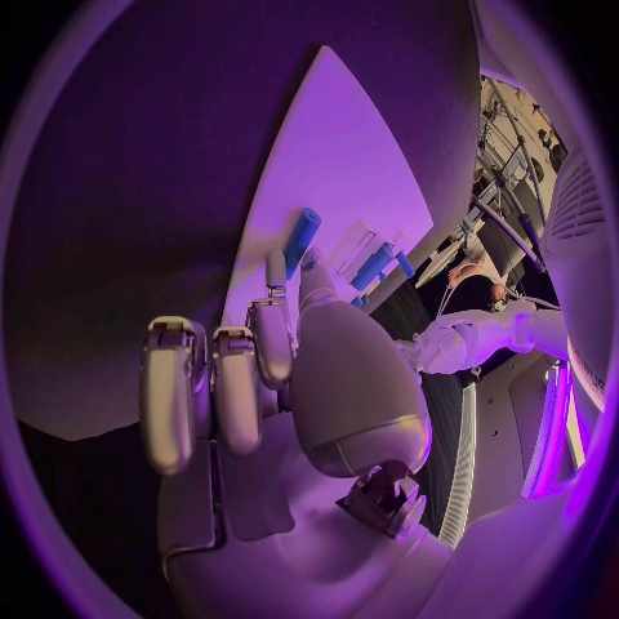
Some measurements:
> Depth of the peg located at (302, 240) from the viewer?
118 millimeters
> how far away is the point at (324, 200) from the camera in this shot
119 millimeters
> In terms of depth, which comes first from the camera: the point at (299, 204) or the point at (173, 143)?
The point at (173, 143)
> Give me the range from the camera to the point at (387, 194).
149 millimeters
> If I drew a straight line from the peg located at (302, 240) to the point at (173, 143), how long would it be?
90 millimeters
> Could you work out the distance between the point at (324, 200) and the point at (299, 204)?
21 millimeters
